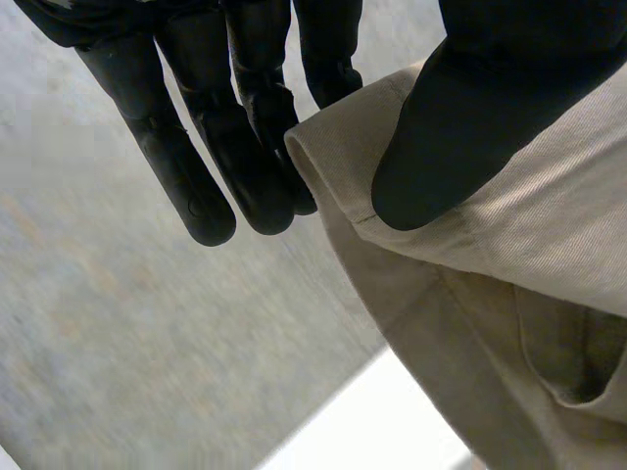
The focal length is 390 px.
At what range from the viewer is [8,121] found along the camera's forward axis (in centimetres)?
65.4

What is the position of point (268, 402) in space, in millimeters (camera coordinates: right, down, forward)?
(-86, 310, 721)

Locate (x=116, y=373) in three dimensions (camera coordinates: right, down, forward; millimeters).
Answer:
(-342, 234, 659)

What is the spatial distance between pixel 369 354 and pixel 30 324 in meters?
0.610

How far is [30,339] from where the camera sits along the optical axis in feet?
2.070

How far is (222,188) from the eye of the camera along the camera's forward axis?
735 millimetres

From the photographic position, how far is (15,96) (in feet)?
2.168

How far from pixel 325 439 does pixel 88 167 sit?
24.65 inches

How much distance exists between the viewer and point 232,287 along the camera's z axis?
28.52 inches

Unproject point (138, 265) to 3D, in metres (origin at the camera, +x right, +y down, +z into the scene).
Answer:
(-0.314, 0.049, 0.685)

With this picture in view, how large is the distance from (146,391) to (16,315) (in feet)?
0.806

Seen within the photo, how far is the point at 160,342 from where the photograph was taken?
682 millimetres

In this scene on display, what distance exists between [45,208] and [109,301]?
0.633 feet

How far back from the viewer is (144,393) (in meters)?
0.667

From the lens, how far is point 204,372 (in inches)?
27.42

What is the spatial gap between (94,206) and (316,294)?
438 mm

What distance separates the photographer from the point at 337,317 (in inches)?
30.44

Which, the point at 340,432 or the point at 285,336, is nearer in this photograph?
the point at 340,432

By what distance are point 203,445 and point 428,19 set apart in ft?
3.375

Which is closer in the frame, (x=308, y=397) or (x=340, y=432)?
(x=340, y=432)
